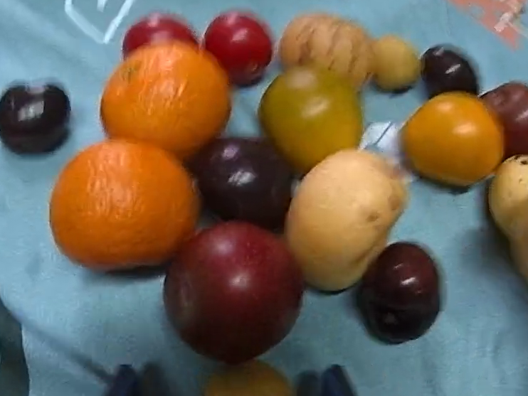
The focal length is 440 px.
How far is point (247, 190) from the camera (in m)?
0.131
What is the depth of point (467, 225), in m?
0.161
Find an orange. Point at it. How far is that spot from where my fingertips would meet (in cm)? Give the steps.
Where the fingertips would meet: at (227, 375), depth: about 13.1 cm
Orange: at (123, 200), depth: about 11.2 cm
Forward = object depth - fingertip depth = 11.2 - 13.1 = -1.9 cm
Right of the fingertips: about -2.7 cm
Down from the fingertips: about -5.1 cm
Straight-line distance = sqrt(forward^2 + right^2 + down^2) = sqrt((-1.9)^2 + (-2.7)^2 + (-5.1)^2) = 6.1 cm
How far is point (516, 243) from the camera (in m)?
0.127
